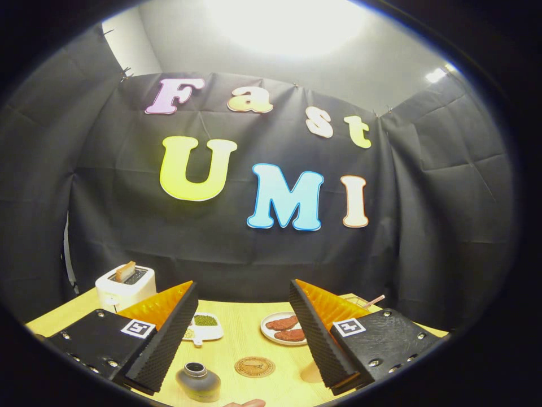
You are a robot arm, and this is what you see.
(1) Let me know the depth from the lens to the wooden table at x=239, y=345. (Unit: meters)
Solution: 0.337 m
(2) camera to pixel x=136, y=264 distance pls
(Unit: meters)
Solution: 0.567 m
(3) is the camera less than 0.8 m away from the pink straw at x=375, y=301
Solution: yes
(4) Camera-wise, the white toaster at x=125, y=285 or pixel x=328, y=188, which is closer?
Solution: the white toaster at x=125, y=285
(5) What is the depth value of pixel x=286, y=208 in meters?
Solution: 0.765 m
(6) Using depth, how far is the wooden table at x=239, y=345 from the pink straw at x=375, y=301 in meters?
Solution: 0.455 m
